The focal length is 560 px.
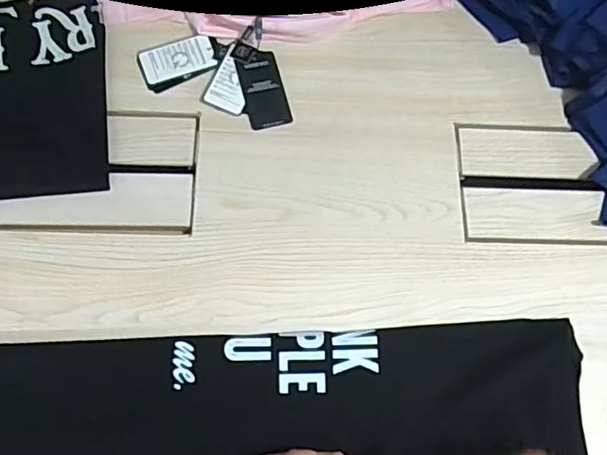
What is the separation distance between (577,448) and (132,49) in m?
0.652

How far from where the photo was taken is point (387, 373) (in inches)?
22.21

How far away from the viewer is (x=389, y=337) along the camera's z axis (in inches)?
22.59

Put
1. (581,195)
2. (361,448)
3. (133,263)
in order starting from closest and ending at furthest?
(361,448) < (133,263) < (581,195)

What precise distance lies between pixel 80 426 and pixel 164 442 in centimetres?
8.2

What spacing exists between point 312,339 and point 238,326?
0.077 m

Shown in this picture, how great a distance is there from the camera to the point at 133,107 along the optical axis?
0.653 metres

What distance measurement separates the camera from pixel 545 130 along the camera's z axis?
68.7 cm

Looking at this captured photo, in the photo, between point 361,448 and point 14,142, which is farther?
point 14,142

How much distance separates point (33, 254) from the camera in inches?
23.33

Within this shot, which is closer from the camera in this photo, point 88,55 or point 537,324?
point 537,324

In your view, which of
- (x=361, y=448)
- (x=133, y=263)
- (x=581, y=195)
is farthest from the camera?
(x=581, y=195)

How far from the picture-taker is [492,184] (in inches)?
25.95

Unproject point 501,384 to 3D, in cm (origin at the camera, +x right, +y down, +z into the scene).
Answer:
(19.7, 15.7, 56.1)

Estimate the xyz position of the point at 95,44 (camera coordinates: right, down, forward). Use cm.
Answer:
(-24.1, -21.2, 65.2)

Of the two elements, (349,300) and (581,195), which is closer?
(349,300)

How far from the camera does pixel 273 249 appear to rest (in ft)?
2.008

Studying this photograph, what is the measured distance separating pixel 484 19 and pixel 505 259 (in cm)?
31.8

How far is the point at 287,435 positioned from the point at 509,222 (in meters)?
0.341

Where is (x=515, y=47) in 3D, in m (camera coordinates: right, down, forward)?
(0.270, -0.229, 0.717)

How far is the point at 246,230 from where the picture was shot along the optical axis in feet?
2.023

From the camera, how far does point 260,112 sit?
664 millimetres

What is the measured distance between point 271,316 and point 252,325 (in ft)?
0.070
